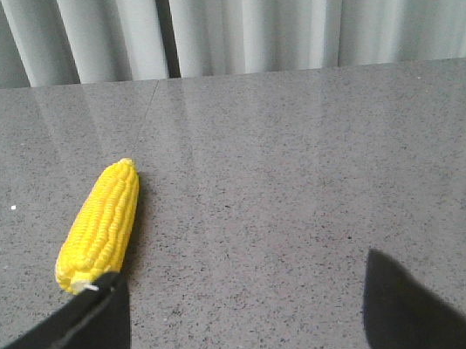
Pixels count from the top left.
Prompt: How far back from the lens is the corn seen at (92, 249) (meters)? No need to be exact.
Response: 0.34 meters

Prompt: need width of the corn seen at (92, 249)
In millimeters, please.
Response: 49 millimeters

